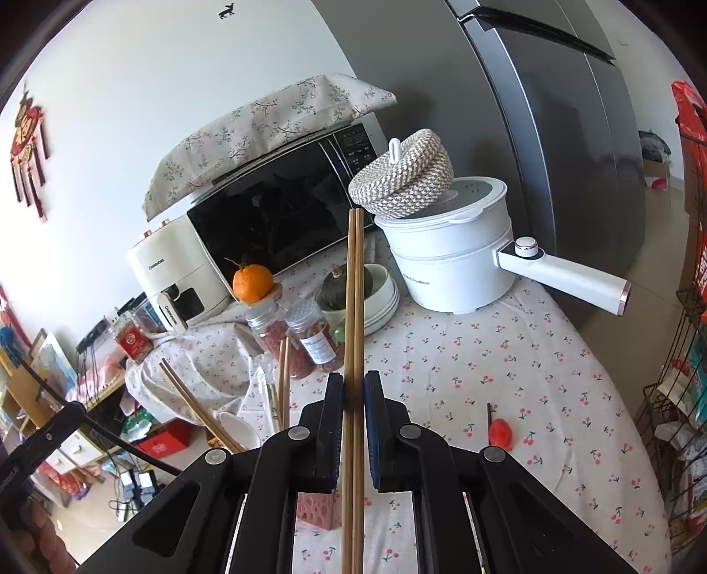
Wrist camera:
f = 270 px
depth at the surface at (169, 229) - 55.1 centimeters.
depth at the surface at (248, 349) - 65.5 centimeters.
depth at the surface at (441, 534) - 4.2 centimeters.
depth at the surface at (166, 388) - 63.3 centimeters.
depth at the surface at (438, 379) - 36.0 centimeters.
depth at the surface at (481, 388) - 31.6 centimeters.
